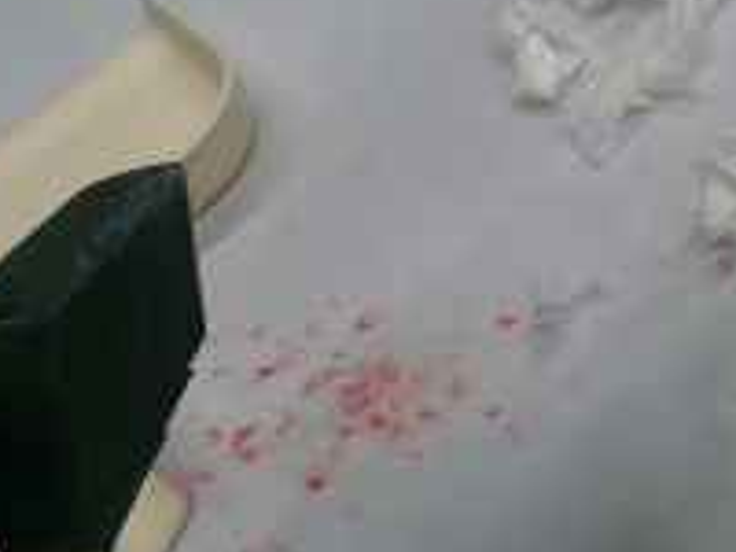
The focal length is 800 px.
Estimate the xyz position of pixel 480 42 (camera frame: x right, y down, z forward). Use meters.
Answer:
(0.032, -0.066, 0.224)

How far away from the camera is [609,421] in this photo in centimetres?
14.7

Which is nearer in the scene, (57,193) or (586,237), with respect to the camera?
(586,237)

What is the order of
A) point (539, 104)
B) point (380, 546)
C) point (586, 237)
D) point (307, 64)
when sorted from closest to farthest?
point (380, 546) < point (586, 237) < point (539, 104) < point (307, 64)

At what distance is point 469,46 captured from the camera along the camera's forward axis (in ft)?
0.736

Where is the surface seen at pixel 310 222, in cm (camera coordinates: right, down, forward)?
(-1.4, -1.4, 20.5)

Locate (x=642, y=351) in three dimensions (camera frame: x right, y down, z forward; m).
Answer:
(0.054, 0.015, 0.153)

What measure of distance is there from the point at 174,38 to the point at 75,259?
0.624ft

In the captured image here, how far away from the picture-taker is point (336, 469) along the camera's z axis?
0.531ft

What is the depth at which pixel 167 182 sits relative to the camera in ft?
0.346

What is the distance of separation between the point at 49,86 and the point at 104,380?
0.769 feet

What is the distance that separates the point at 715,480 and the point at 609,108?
9.5 centimetres

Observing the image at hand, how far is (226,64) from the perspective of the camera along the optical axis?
0.222m

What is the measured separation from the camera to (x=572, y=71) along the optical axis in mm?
200

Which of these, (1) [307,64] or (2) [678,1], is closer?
(2) [678,1]

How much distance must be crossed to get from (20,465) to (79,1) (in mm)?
283

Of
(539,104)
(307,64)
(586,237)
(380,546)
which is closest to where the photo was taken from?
(380,546)

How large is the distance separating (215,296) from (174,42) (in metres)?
0.101

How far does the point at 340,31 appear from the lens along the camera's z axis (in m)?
0.250

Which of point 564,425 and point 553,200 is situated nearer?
point 564,425

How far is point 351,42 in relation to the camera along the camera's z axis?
0.244m

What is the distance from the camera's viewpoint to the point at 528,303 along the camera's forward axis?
168 millimetres

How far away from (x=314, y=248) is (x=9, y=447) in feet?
0.407
